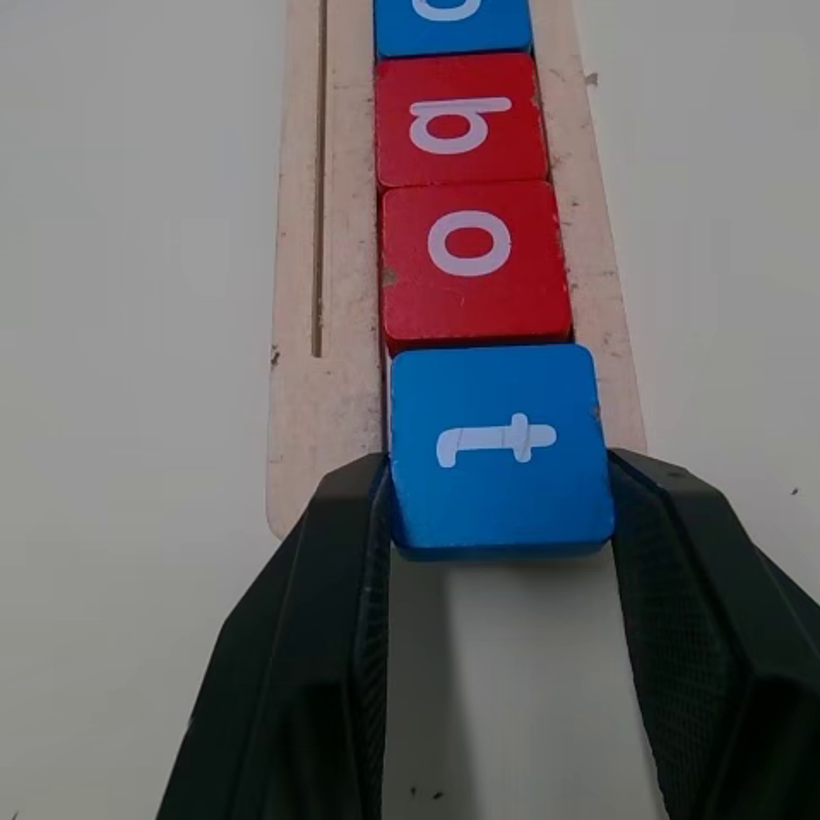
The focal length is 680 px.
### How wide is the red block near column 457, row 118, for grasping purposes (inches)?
1.2

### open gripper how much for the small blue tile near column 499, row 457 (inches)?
1.2

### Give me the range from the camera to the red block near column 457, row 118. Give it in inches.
4.8

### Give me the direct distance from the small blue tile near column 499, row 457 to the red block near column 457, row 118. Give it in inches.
2.6

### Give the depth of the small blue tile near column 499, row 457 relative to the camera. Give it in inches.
3.7

